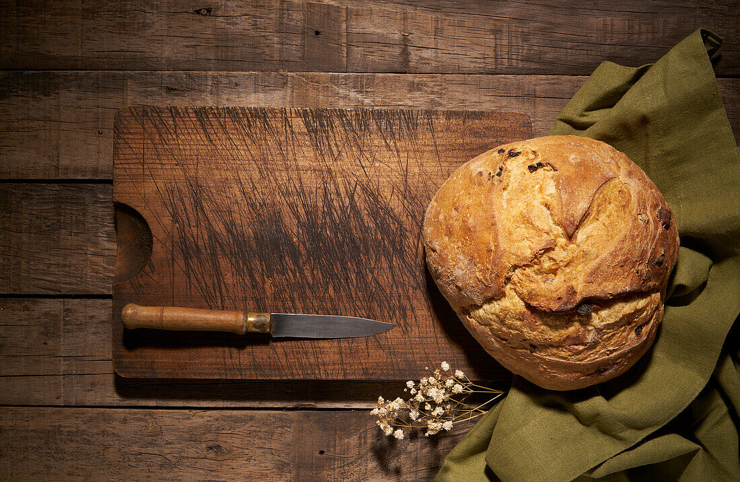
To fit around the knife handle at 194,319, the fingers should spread 0.7 inches.
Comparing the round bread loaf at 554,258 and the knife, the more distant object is the knife.
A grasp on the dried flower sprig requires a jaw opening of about 2.1 inches.
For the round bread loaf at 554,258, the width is 7.0 inches.
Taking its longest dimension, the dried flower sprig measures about 4.3 inches.
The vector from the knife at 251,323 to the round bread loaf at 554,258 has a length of 9.5 inches.
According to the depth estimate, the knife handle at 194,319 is 16.4 inches from the camera.
